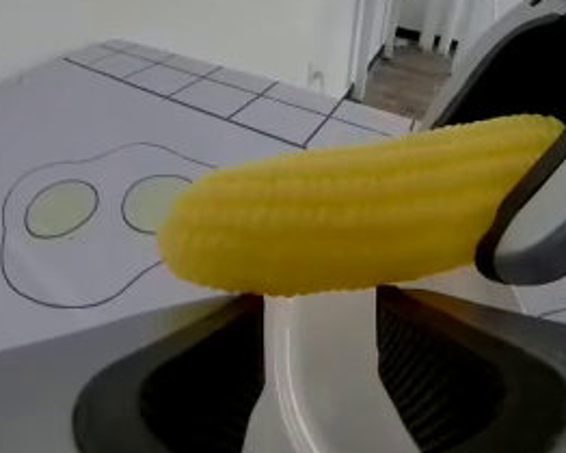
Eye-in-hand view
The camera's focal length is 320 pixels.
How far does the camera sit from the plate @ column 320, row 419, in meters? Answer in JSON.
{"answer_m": 0.12}
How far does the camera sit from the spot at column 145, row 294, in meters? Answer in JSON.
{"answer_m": 0.15}
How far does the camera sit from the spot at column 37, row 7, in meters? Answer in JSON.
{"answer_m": 0.26}
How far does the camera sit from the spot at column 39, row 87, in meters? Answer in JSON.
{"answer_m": 0.26}
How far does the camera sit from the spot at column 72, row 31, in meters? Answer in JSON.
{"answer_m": 0.31}
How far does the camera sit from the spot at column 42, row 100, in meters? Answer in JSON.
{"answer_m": 0.25}
